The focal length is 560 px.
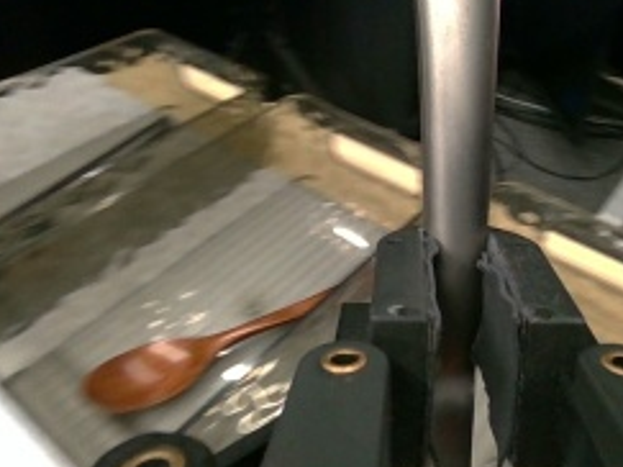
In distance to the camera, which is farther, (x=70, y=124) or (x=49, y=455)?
(x=70, y=124)

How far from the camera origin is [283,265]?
15.64 inches

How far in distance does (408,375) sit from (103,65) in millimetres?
504

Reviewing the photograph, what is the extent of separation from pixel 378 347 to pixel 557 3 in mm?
1633

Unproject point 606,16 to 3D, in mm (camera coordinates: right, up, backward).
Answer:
(739, 546, -1299)

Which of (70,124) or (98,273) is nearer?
(98,273)

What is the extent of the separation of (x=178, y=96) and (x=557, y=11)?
128.2 centimetres

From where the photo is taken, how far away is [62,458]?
1.026 ft

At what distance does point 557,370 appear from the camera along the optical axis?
70mm

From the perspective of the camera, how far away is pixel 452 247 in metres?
0.092

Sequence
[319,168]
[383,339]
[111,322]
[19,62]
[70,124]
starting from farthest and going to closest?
[19,62]
[70,124]
[319,168]
[111,322]
[383,339]

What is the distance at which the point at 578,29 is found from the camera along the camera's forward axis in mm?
1392

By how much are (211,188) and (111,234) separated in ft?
0.267

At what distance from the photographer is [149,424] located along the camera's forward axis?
320 millimetres

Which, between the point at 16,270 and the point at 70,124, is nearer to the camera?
the point at 16,270

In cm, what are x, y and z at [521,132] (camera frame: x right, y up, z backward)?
(63.3, 30.5, -160.2)

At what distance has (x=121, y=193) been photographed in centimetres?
46.9

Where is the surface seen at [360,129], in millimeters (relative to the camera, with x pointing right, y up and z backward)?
(45, 92, -494)

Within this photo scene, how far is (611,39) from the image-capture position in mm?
1322

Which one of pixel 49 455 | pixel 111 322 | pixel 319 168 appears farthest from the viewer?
pixel 319 168

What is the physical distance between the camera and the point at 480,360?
9.0 centimetres

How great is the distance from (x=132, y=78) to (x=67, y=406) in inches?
12.19

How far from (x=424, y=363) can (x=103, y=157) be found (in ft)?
1.577
